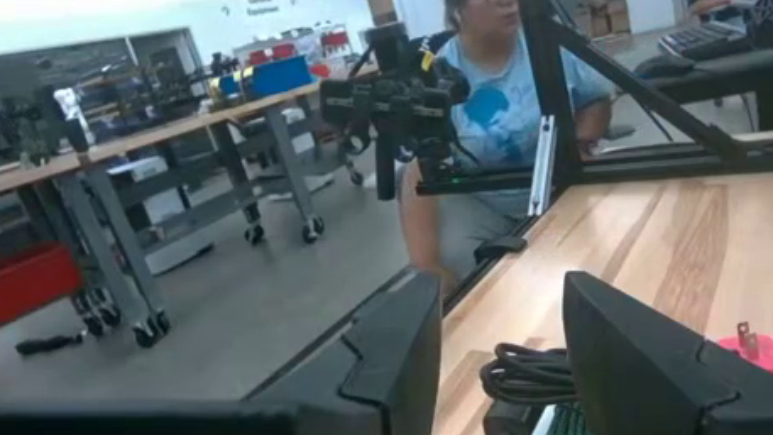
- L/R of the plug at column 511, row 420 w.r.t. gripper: right
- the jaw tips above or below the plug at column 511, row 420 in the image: above
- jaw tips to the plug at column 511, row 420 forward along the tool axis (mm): 166
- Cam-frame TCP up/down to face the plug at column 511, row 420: down
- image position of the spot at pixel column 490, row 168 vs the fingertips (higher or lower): higher
